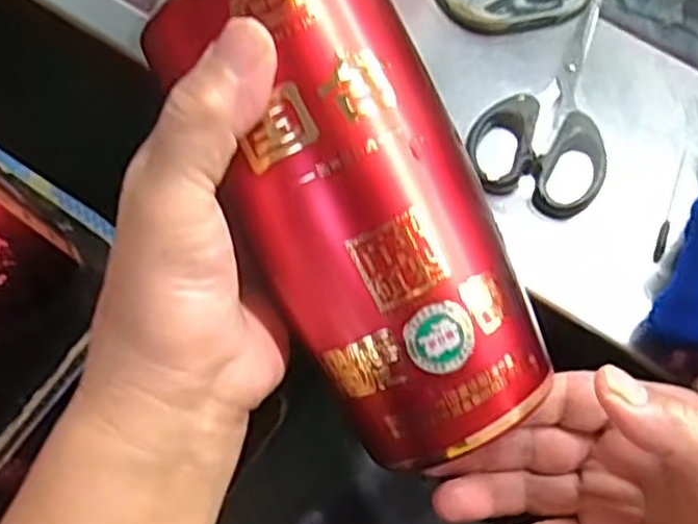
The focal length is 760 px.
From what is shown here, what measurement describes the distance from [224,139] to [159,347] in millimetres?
63

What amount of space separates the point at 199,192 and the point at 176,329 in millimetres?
40

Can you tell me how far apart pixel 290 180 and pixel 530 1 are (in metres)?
0.21

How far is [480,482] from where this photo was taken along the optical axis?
10.90 inches

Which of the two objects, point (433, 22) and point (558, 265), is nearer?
point (558, 265)

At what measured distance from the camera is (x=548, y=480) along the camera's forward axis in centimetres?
28.2

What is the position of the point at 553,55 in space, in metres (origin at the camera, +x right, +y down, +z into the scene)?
(0.104, -0.105, 0.382)

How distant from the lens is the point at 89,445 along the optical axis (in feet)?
0.75

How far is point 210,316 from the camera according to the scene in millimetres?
233

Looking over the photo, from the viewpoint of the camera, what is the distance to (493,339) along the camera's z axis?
25.7 centimetres

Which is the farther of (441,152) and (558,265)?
(558,265)

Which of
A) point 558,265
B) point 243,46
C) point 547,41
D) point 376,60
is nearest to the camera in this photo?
point 243,46

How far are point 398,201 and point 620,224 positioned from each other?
0.475ft

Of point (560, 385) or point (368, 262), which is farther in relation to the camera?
point (560, 385)

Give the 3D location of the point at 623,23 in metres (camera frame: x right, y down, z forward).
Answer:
(0.143, -0.124, 0.388)

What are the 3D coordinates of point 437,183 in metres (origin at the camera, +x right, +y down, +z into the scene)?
(0.030, -0.026, 0.257)

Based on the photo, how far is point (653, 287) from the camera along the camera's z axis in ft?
1.10

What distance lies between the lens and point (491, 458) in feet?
0.92

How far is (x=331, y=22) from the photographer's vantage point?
25.1cm

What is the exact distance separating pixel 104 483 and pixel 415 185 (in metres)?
0.13

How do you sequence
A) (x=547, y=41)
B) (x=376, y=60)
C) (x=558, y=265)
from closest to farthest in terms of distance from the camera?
(x=376, y=60) < (x=558, y=265) < (x=547, y=41)

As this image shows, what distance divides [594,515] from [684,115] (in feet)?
0.68

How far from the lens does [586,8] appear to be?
1.271ft
